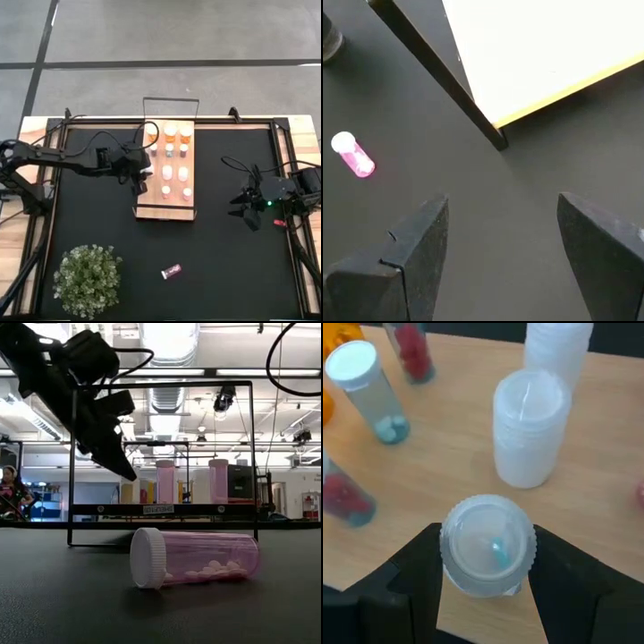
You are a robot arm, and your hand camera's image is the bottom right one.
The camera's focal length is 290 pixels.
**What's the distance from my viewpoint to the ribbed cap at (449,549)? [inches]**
~3.6 in.

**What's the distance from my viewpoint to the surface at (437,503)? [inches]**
~6.7 in.

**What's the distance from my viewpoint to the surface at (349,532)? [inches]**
~6.5 in.

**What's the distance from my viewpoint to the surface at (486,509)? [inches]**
~3.7 in.

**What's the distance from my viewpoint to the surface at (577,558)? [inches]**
~3.1 in.

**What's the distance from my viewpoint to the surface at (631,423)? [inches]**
~7.2 in.

